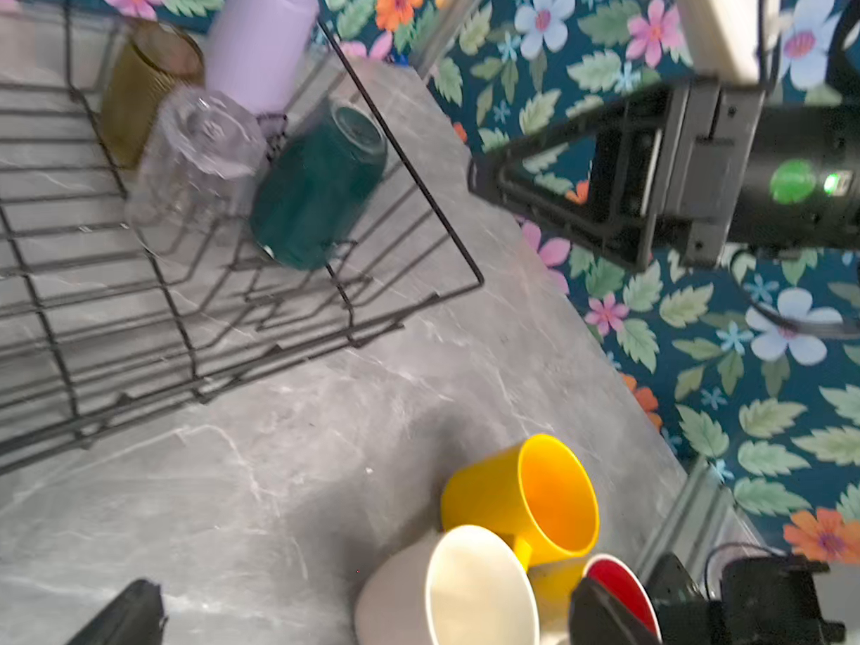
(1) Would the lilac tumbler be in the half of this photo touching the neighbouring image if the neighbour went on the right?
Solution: No
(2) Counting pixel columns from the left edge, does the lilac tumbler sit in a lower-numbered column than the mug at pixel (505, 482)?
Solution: Yes
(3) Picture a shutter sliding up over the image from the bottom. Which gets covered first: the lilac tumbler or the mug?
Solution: The mug
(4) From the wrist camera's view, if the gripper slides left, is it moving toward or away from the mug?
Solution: Away from
